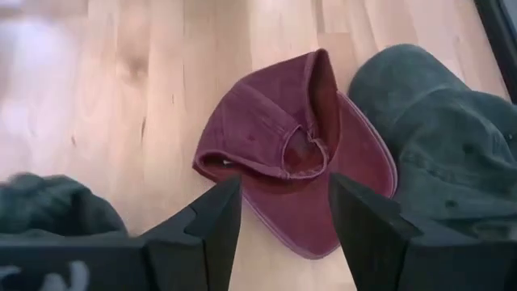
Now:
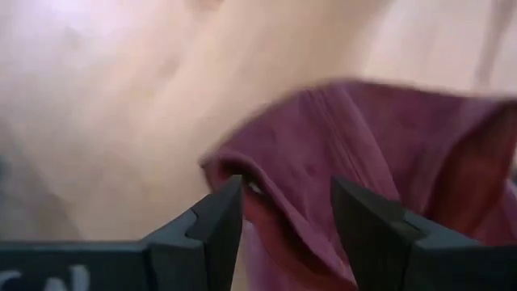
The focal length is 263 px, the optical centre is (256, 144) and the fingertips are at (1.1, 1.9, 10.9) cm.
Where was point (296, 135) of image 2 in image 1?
[234, 124]
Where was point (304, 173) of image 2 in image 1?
[249, 141]
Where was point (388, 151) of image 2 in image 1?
[284, 105]
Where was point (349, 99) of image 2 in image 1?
[249, 88]
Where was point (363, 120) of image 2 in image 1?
[263, 94]
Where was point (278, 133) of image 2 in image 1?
[224, 128]
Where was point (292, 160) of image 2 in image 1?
[238, 138]
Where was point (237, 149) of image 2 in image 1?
[207, 148]
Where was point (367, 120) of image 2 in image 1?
[265, 94]
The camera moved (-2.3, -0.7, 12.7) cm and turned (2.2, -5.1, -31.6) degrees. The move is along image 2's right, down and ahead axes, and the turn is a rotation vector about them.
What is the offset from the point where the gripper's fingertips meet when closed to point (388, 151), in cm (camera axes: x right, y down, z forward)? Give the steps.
Match in image 1: (284, 105)
Lens distortion: small
Without the rotation = (284, 105) rotated by (-2.2, 5.1, 31.6) degrees = (321, 141)
Disparity in x = 321 - 388 = -67 px
Pixels from centre = 321 - 256 = 65 px
Depth = (focal length * move right - pixels from centre * move ahead) / disparity = (263 * (-2.3) - 65 * 12.7) / (-67) = (-604.9 - 825.5) / (-67) = -1430.4 / (-67) = 21.3 cm
Right of the camera = (x - centre x) * depth / focal length = (388 - 256) * 21.3 / 263 = 10.7 cm
Down from the camera = (y - centre y) * depth / focal length = (151 - 144) * 21.3 / 263 = 0.6 cm
From the fingertips = (right, down, depth) - fingertips = (10.7, 0.6, 21.3) - (1.1, 1.9, 10.9) = (9.6, -1.3, 10.4) cm
Between the fingers? no
